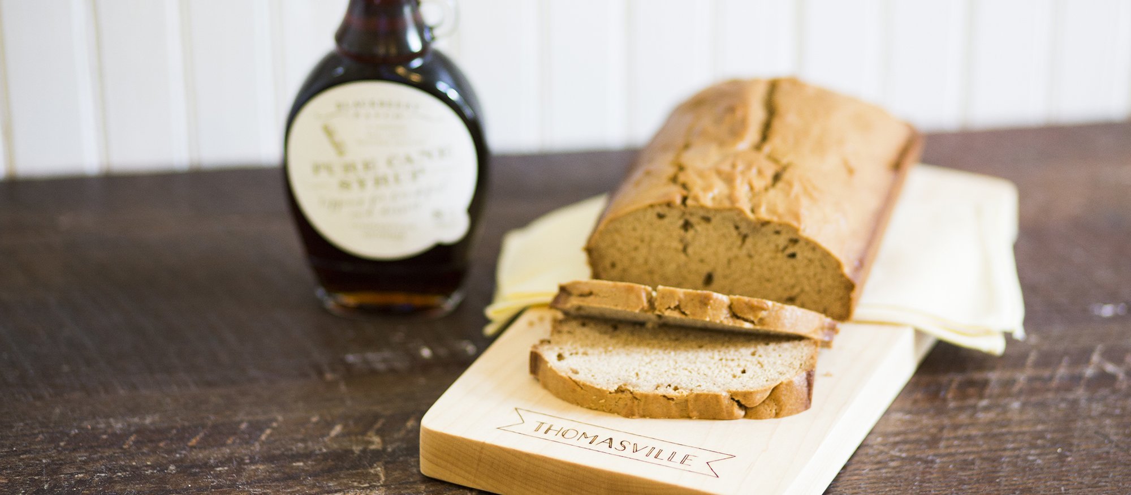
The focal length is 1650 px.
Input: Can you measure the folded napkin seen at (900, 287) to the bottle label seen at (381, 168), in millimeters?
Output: Around 226 millimeters.
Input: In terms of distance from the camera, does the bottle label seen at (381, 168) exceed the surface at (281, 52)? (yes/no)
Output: No.
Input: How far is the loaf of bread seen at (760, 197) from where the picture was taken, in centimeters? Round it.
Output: Around 67 centimeters.
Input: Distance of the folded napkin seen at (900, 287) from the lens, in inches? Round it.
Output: Around 28 inches.
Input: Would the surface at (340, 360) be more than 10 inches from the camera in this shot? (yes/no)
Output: Yes.
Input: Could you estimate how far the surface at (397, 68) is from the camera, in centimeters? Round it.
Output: Around 67 centimeters.
